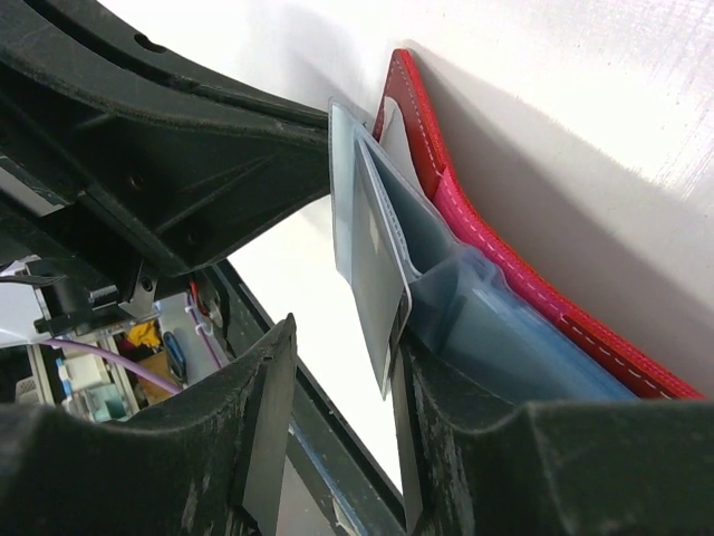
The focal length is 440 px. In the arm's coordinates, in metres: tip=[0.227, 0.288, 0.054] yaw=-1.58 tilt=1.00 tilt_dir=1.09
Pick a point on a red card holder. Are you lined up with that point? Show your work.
Red card holder: pixel (638, 371)
Going straight down, the gripper lands at: (429, 291)
Error right in the picture ≈ 0.083 m
Error up in the picture ≈ 0.030 m (measured parallel to the ground, though from here the point appears below the landing spot)
Picture right, in the arm's axes = (cos(yaw), sin(yaw)) = (cos(-1.58), sin(-1.58)) = (-0.009, -1.000)
Picture up, in the arm's axes = (-sin(yaw), cos(yaw)) = (1.000, -0.009)
Move = error right * picture right + error up * picture up = 0.083 * (-0.009, -1.000) + 0.030 * (1.000, -0.009) = (0.029, -0.083) m
Goal = tip + move = (0.227, 0.288) + (0.029, -0.083) = (0.256, 0.205) m
Distance to move = sqrt(0.029^2 + (-0.083)^2) = 0.088 m
Lined up (within 0.02 m)? 0.088 >= 0.02, so no
